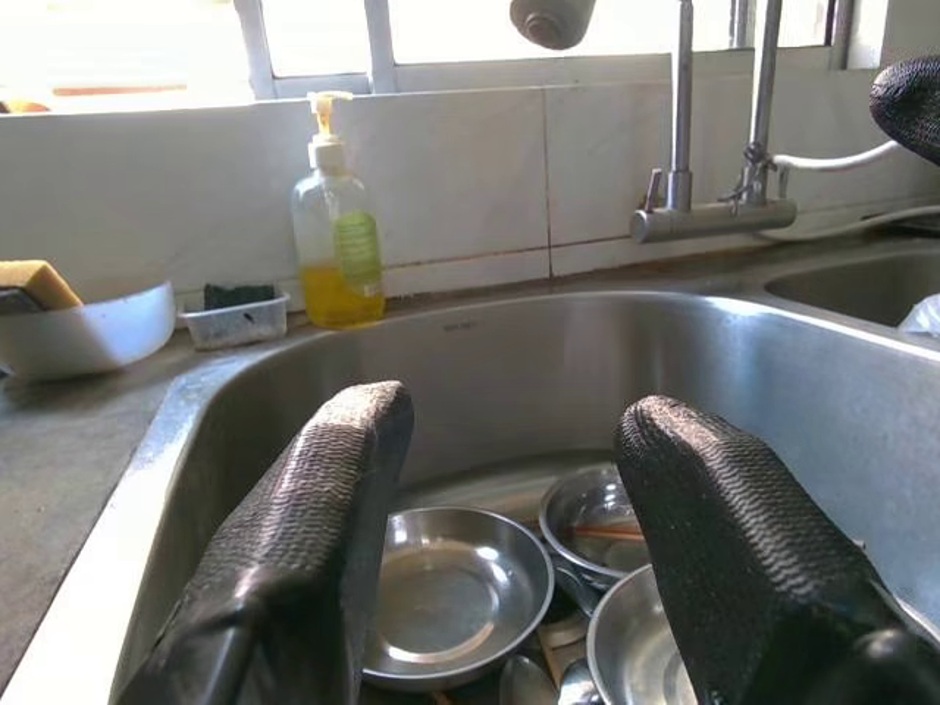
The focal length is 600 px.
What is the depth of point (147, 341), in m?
0.446
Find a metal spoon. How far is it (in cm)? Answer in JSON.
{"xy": [523, 682], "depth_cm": 37.6}
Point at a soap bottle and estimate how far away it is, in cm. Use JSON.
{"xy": [334, 223], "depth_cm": 48.7}
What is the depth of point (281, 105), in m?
0.507
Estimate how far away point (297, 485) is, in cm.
6.4
